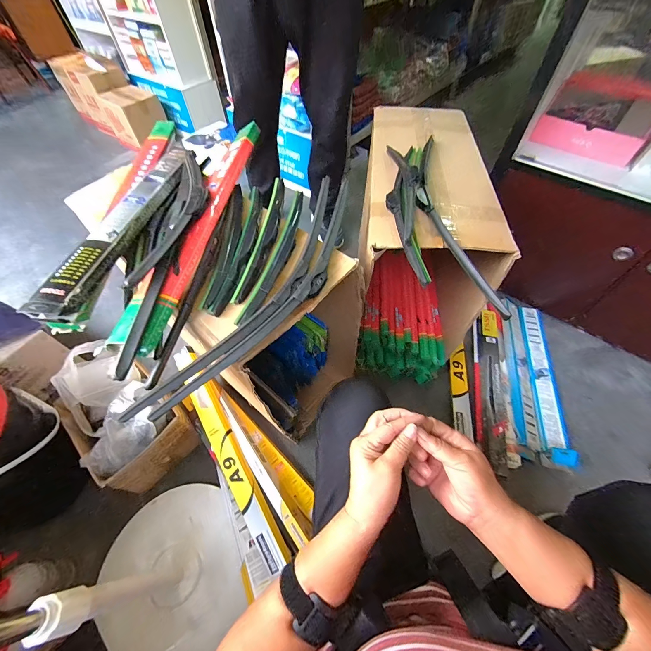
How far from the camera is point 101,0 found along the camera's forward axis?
1.635 metres

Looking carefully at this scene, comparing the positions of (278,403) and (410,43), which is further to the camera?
(410,43)

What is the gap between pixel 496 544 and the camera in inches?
11.52

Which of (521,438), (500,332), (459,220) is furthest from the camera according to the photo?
(500,332)

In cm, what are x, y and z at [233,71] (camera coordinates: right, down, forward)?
(-28.2, -77.6, 88.9)

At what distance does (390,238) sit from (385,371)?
48.2cm

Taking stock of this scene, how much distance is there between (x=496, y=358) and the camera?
0.955 meters

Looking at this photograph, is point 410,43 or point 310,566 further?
point 410,43

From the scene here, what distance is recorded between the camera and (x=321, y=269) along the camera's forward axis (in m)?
0.492

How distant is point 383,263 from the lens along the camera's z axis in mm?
1101

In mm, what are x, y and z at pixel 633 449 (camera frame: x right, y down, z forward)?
(884, 357, 836)

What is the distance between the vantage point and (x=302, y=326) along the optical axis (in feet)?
2.672

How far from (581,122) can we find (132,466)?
59.68 inches

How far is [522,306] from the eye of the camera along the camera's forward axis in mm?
1077

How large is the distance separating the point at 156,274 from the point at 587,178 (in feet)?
3.536

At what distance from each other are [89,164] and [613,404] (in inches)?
111.34

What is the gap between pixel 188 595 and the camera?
0.658 meters

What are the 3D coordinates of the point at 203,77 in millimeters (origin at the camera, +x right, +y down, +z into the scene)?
(-739, -1501, 1760)

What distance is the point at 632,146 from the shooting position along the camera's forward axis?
2.573 ft

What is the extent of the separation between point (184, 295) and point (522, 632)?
1.839 ft

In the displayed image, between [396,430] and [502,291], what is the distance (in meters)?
1.076

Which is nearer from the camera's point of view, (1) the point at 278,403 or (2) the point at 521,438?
(1) the point at 278,403

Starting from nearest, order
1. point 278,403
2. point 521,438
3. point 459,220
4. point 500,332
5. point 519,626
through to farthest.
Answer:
point 519,626 < point 459,220 < point 278,403 < point 521,438 < point 500,332
